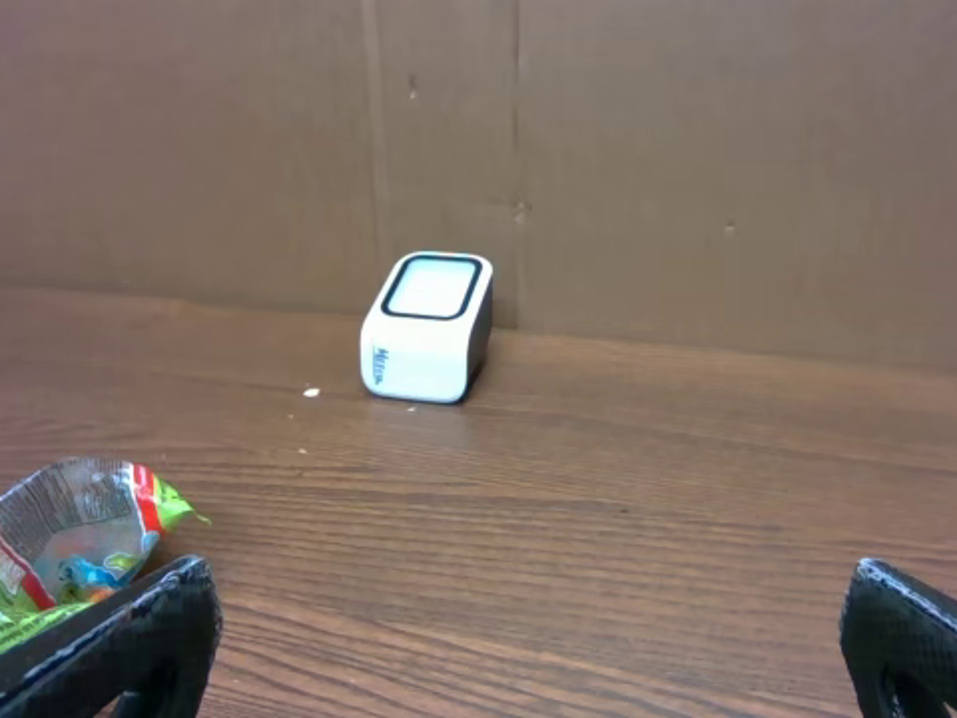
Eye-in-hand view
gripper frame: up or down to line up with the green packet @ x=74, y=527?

down

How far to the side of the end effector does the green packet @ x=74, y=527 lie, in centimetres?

left: 21.8 cm

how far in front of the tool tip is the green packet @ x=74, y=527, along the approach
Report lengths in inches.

6.8 in

